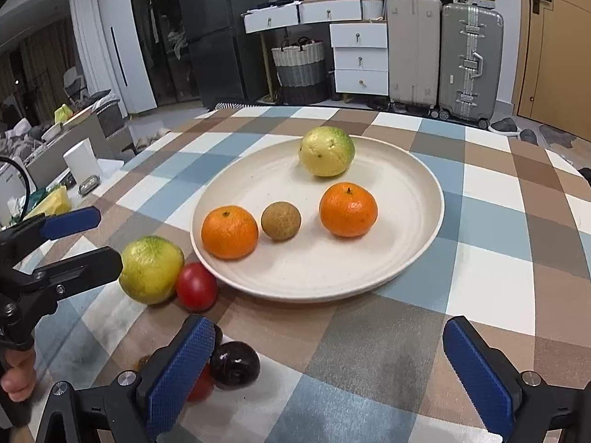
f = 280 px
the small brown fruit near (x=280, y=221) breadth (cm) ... 3
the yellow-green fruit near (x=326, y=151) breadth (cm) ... 6
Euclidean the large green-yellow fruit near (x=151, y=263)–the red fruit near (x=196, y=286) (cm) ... 4
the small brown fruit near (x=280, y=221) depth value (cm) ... 21
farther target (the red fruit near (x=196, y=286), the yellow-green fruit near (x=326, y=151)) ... yellow-green fruit
